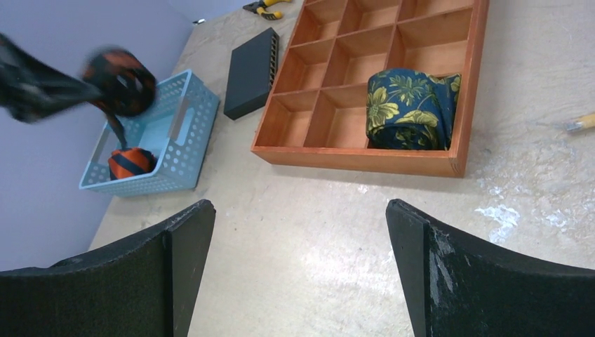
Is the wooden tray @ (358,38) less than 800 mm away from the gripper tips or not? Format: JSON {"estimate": true}
